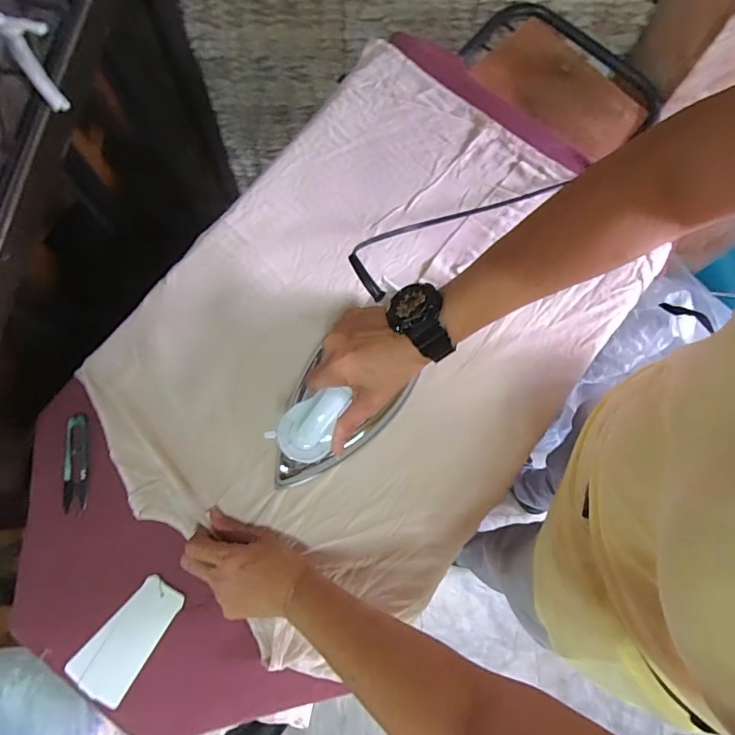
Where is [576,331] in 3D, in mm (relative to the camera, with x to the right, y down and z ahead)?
(255, -44, 573)

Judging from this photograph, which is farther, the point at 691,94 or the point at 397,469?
the point at 691,94

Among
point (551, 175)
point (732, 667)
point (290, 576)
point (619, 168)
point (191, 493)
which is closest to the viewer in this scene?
point (732, 667)

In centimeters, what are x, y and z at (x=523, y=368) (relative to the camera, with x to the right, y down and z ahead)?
(18.6, 0.1, 55.8)

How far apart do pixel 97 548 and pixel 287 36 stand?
781 millimetres

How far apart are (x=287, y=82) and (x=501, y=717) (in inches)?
36.68

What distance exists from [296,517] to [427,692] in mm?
230

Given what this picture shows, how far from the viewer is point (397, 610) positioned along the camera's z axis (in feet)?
1.631

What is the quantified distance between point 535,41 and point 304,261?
497 mm

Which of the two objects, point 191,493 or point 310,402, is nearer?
point 310,402

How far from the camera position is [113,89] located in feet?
2.235

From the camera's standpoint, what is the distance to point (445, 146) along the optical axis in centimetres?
61.1

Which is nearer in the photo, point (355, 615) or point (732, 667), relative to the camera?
point (732, 667)

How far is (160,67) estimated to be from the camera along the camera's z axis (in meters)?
0.735

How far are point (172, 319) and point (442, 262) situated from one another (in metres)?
0.327

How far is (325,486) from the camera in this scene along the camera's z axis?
1.713 feet

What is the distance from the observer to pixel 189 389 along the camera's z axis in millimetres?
527

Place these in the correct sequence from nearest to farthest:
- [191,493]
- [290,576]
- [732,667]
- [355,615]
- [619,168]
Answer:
[732,667] → [619,168] → [355,615] → [290,576] → [191,493]

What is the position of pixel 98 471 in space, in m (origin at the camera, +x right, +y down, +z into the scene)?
(-0.293, 0.113, 0.511)

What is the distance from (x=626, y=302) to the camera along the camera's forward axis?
0.588 m

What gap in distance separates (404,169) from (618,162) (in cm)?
32.5

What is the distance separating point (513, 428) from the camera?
54.1 cm

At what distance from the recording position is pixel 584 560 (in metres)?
0.419
